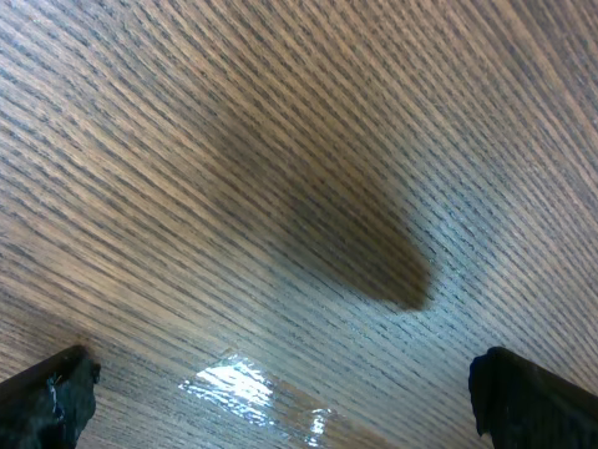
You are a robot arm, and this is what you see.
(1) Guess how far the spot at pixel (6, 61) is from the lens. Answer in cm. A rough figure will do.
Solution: 7 centimeters
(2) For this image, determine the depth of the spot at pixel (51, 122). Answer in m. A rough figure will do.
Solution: 0.07 meters
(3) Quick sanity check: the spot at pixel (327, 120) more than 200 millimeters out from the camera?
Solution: No
